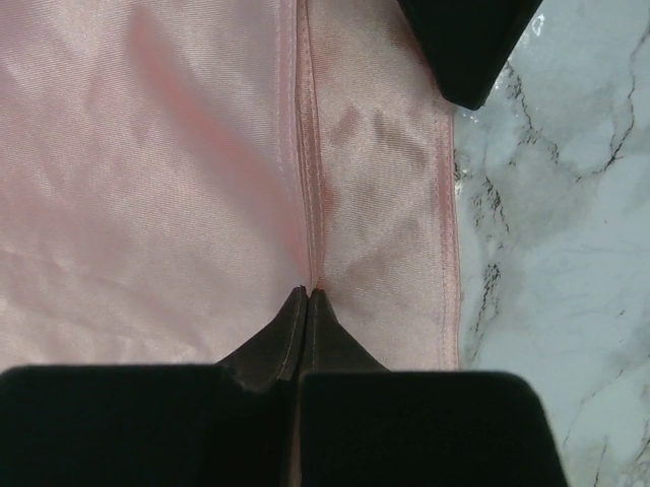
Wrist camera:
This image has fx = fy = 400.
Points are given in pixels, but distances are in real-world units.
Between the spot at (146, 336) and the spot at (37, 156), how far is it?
8.5 cm
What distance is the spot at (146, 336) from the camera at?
17.7 cm
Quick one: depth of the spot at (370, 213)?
15.6 cm
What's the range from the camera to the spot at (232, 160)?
15.1 cm
